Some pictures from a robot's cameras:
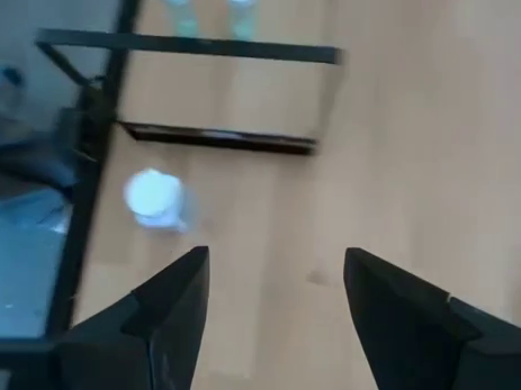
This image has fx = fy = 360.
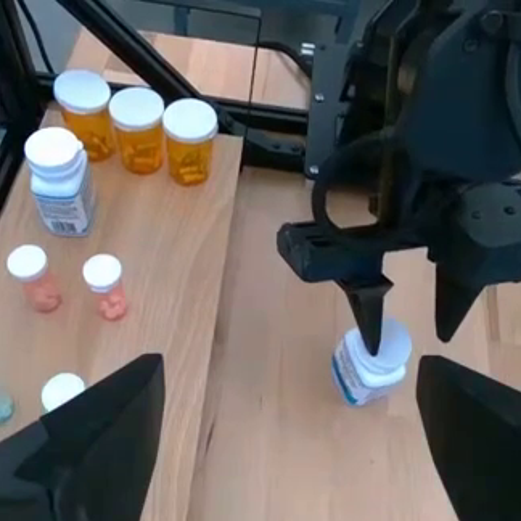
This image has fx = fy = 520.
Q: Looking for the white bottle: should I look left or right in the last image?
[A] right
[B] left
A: B
